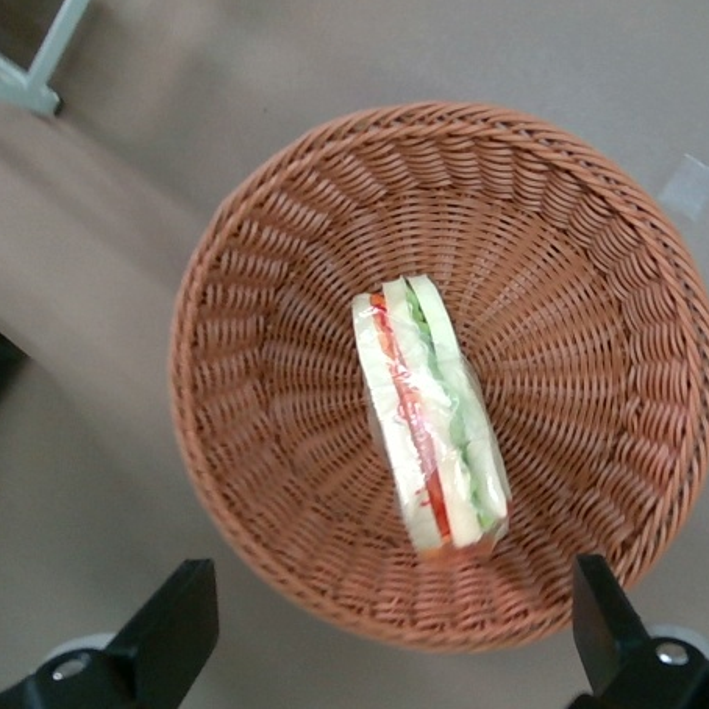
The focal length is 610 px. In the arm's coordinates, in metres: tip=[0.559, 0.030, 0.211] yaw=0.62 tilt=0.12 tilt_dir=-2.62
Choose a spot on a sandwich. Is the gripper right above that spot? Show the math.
Sandwich: at (427, 420)
Spot straight below the gripper: (438, 418)
Gap right in the image ≈ -0.005 m
Gap up in the image ≈ -0.002 m
Image right, in the arm's axes = (cos(yaw), sin(yaw)) = (cos(0.62), sin(0.62)) = (0.814, 0.581)
Image up, in the arm's axes = (-sin(yaw), cos(yaw)) = (-0.581, 0.814)
Move = gap right × image right + gap up × image up = -0.005 × (0.814, 0.581) + (-0.002) × (-0.581, 0.814) = (-0.003, -0.005) m
Goal = tip + move = (0.559, 0.030) + (-0.003, -0.005) = (0.556, 0.025) m
Distance to move = √((-0.003)² + (-0.005)²) = 0.006 m
Lined up (within 0.02 m)? 0.006 < 0.02, so yes
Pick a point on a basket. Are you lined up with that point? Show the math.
Basket: at (587, 288)
Spot straight below the gripper: (438, 418)
Gap right in the image ≈ 0.076 m
Gap up in the image ≈ 0.054 m
Image right, in the arm's axes = (cos(yaw), sin(yaw)) = (cos(0.62), sin(0.62)) = (0.814, 0.581)
Image up, in the arm's axes = (-sin(yaw), cos(yaw)) = (-0.581, 0.814)
Move = gap right × image right + gap up × image up = 0.076 × (0.814, 0.581) + 0.054 × (-0.581, 0.814) = (0.030, 0.088) m
Goal = tip + move = (0.559, 0.030) + (0.030, 0.088) = (0.589, 0.118) m
Distance to move = √(0.030² + 0.088²) = 0.093 m
Lined up (within 0.02 m)? 0.093 ≥ 0.02, so no
